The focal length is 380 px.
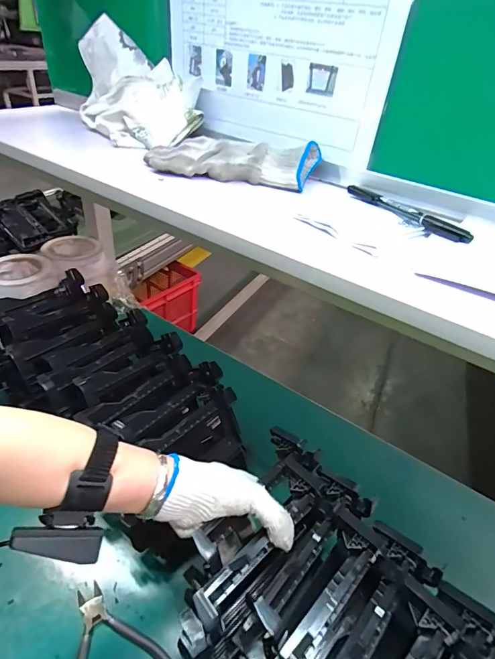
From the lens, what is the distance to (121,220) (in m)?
1.212

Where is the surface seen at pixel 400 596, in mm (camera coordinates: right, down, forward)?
(138, 240, 340)

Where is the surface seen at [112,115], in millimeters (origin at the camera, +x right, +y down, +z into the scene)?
(-185, -293, 517)

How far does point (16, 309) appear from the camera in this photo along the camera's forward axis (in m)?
0.627

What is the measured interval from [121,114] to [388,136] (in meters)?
0.351

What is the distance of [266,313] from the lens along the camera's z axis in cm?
233.0

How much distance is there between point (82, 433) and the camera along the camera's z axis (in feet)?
1.076

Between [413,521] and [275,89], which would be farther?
[413,521]

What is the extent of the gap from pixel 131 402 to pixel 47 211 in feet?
2.831

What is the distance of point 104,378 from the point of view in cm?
51.5

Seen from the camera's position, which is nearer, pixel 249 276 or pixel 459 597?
pixel 459 597

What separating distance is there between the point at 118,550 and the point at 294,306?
193.6 centimetres

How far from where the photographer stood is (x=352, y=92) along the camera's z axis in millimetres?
405

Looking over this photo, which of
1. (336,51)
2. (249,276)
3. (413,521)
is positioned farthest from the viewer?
(249,276)

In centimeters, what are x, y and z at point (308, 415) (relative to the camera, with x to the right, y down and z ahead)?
(10.9, 15.4, 67.8)

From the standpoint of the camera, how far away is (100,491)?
0.314 m

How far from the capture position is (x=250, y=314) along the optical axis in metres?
2.319

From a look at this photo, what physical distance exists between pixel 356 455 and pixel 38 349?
526 mm

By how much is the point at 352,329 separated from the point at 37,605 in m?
1.913

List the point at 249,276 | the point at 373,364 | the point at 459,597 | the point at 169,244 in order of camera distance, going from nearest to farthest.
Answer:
the point at 459,597, the point at 169,244, the point at 373,364, the point at 249,276

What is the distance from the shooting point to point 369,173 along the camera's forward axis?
43.2 centimetres

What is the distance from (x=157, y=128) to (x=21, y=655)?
2.057ft
